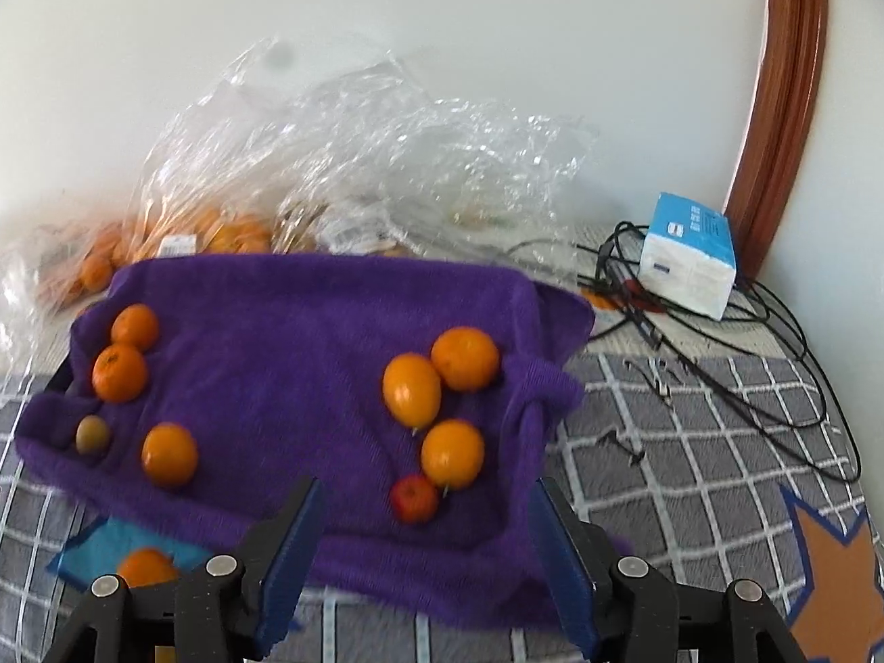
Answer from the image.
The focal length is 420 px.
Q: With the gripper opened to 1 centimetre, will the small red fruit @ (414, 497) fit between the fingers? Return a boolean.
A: false
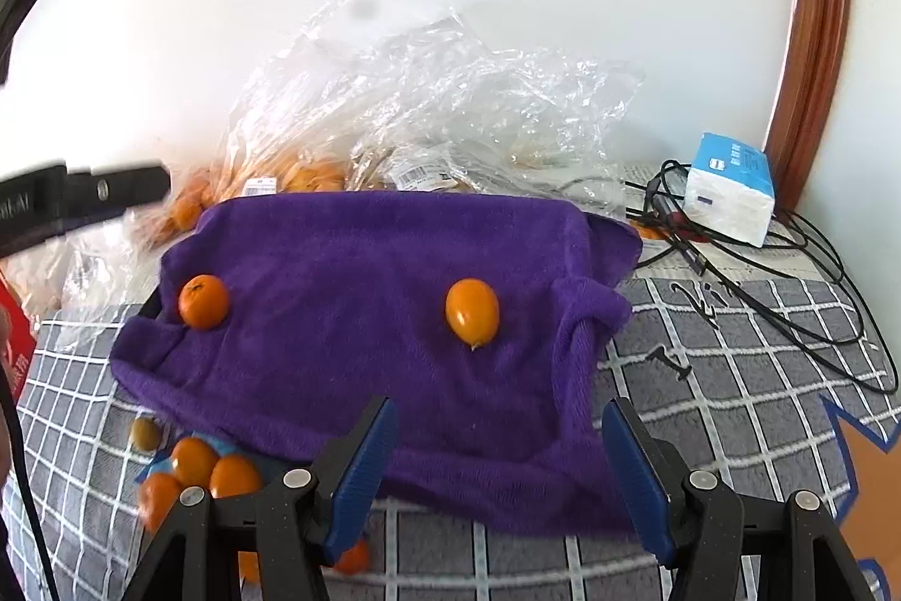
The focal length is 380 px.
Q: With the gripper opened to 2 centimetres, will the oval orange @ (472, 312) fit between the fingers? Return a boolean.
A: false
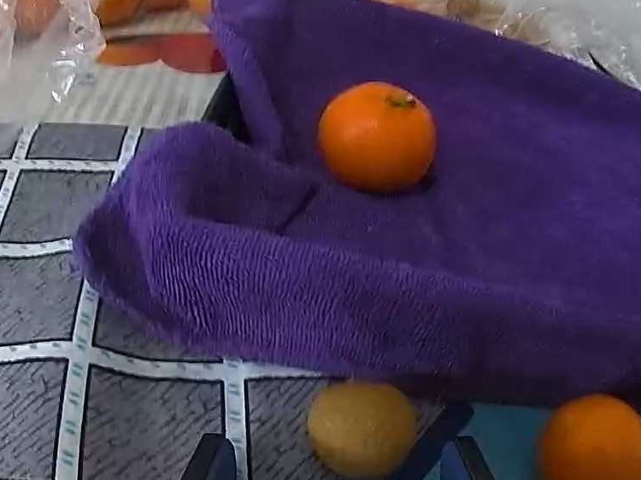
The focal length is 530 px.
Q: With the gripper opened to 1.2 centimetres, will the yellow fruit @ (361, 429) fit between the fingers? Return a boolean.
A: false
